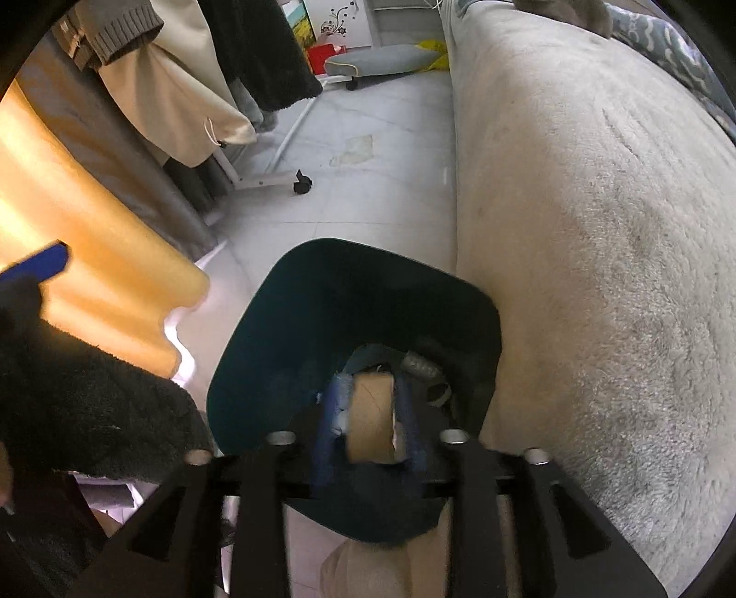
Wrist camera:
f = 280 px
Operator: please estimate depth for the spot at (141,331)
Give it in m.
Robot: The depth is 0.477 m.
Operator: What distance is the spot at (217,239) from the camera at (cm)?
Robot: Roughly 66.6 cm from the viewpoint.
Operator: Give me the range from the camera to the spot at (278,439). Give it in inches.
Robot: The depth is 3.0 in.
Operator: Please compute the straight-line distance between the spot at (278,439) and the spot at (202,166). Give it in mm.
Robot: It comes to 744 mm.
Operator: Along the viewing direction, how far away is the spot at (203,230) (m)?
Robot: It's about 0.596 m away.
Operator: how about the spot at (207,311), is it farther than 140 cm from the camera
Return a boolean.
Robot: false
